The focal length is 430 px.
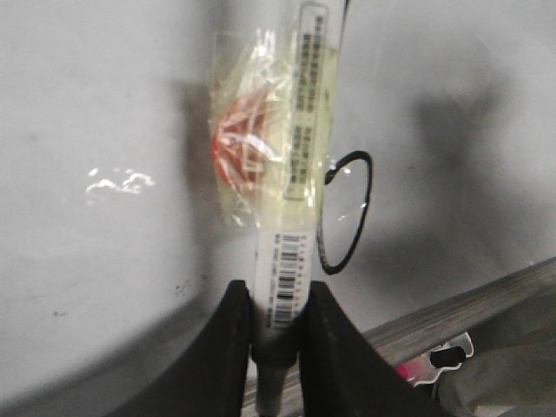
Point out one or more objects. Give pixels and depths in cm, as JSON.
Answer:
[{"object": "marker", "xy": [300, 148], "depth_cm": 9.1}]

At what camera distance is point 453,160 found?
0.682ft

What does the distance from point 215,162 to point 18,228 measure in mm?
44

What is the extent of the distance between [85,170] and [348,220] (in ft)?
0.31

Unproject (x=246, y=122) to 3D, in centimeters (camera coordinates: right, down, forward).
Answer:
(-0.7, -1.5, 9.2)

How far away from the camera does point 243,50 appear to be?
0.337ft

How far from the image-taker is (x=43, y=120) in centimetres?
9.2

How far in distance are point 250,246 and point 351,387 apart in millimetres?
69

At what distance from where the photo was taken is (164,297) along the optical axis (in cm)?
11.7

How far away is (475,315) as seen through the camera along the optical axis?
0.24 m

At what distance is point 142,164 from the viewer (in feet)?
0.35

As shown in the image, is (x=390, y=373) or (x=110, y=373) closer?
(x=390, y=373)

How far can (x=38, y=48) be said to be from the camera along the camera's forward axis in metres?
0.09

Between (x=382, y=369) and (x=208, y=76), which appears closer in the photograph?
(x=382, y=369)

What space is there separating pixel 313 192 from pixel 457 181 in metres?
0.14

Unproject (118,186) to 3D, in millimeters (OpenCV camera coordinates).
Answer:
(-39, -1, 105)

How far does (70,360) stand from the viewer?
104 millimetres

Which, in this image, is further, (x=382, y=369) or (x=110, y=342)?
(x=110, y=342)
